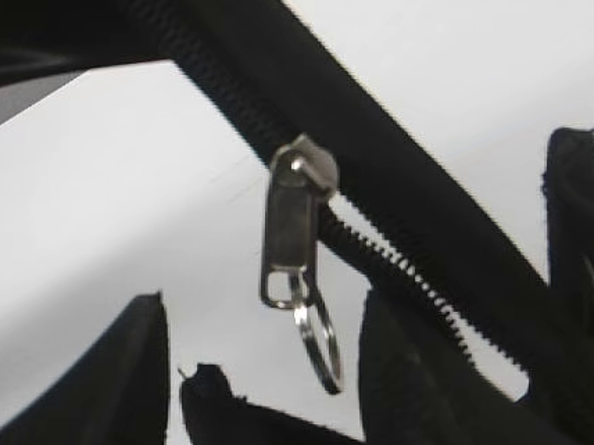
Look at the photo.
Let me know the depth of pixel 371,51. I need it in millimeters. 438
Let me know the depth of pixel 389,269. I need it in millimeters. 120
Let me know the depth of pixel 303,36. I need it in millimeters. 110
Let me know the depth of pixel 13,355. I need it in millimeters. 415
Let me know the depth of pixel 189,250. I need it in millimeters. 405
